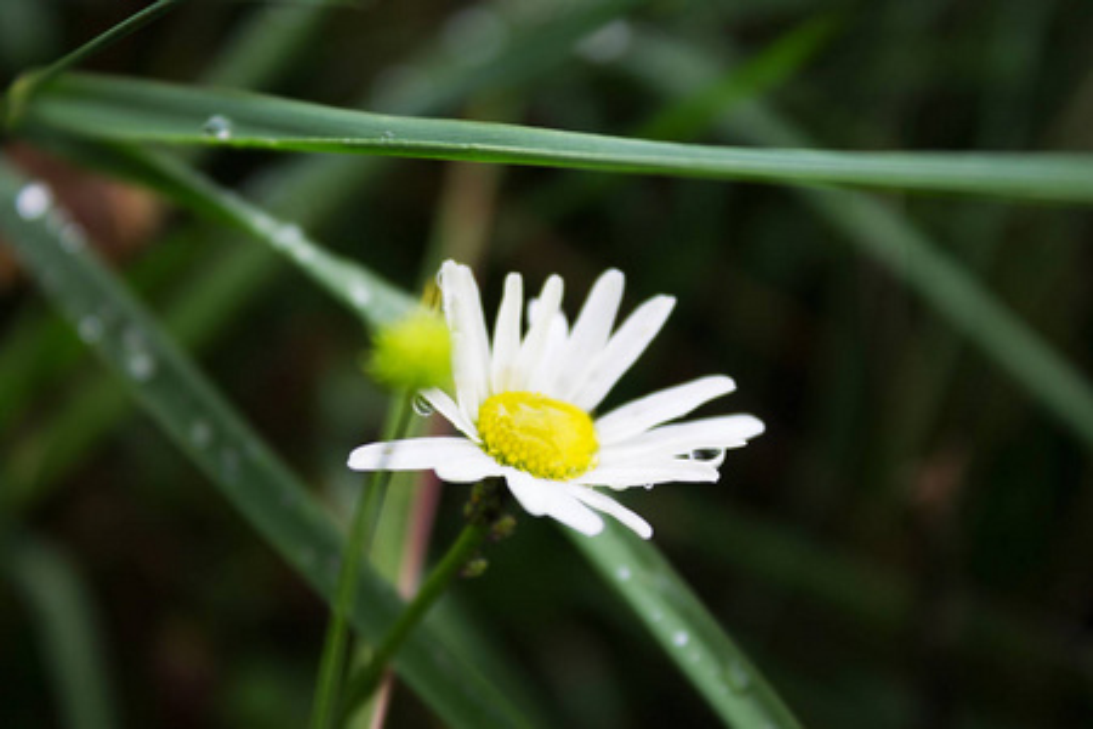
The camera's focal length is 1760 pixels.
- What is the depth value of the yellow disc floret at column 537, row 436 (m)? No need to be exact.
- Roughly 0.11 metres.
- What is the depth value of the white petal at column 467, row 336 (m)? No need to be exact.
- Roughly 0.11 metres.
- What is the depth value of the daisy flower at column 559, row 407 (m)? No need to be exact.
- Roughly 0.11 metres.
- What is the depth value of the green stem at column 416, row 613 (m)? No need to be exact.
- Roughly 0.11 metres.
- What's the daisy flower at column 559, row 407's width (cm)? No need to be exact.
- Roughly 2 centimetres.
